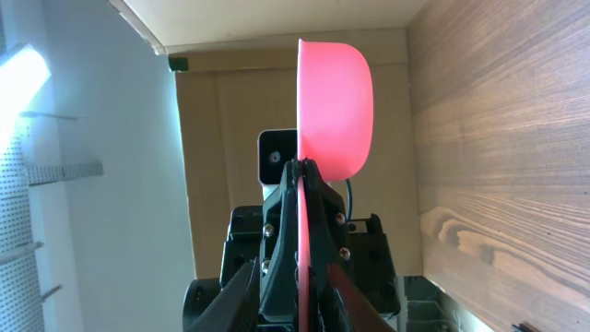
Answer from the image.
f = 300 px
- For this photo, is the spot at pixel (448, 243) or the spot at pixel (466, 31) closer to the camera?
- The spot at pixel (466, 31).
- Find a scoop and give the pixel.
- (336, 101)
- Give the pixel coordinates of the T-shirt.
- Can't see any T-shirt.
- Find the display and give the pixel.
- Not found.
